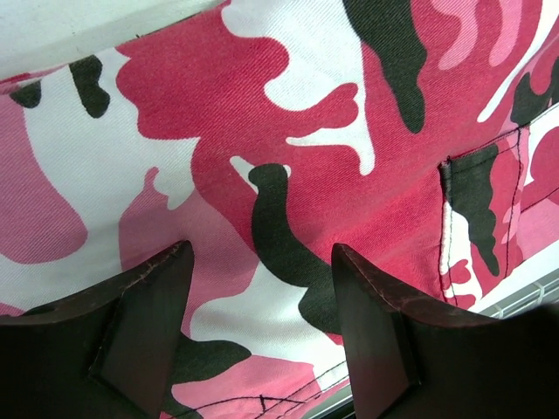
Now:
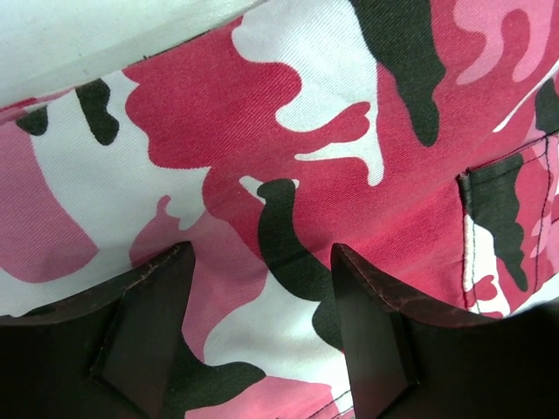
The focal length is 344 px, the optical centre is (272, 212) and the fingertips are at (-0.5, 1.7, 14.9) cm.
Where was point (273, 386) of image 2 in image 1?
[258, 364]
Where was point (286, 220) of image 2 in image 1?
[279, 211]
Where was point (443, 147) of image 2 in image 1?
[429, 132]
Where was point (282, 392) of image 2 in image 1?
[267, 370]
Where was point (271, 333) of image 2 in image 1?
[258, 314]
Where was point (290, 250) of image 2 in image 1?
[283, 241]
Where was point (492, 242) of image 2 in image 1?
[467, 227]
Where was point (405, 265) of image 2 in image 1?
[388, 250]
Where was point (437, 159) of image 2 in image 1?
[423, 145]
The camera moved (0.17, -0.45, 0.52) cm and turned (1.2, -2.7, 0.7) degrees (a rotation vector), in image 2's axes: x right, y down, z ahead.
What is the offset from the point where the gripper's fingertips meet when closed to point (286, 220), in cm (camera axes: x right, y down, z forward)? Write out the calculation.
In image 1: (279, 211)
Lens distortion: small
Without the rotation = (279, 211) rotated by (-1.2, 2.7, -0.7) degrees = (295, 218)
Shift in x = 295 - 286 = 9 px, too small to triangulate
Depth ~ 13.9 cm
Right of the camera = (x - centre x) * depth / focal length = (286 - 272) * 13.9 / 344 = 0.6 cm
Down from the camera = (y - centre y) * depth / focal length = (220 - 212) * 13.9 / 344 = 0.3 cm
Offset = (right, down, depth) - fingertips = (0.6, 0.3, 13.9) - (-0.5, 1.7, 14.9) = (1.1, -1.4, -1.0) cm
Would the fingertips close on that exact spot? maybe
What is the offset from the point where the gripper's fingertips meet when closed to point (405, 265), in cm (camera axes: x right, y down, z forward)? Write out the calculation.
In image 1: (388, 250)
Lens distortion: small
Without the rotation = (388, 250) rotated by (-1.2, 2.7, -0.7) degrees = (407, 256)
Shift in y = 256 - 265 = -9 px, too small to triangulate
Depth ~ 17.3 cm
Right of the camera = (x - centre x) * depth / focal length = (405 - 272) * 17.3 / 344 = 6.7 cm
Down from the camera = (y - centre y) * depth / focal length = (265 - 212) * 17.3 / 344 = 2.7 cm
Offset = (right, down, depth) - fingertips = (6.7, 2.7, 17.3) - (-0.5, 1.7, 14.9) = (7.2, 1.0, 2.4) cm
Would the fingertips close on that exact spot? no
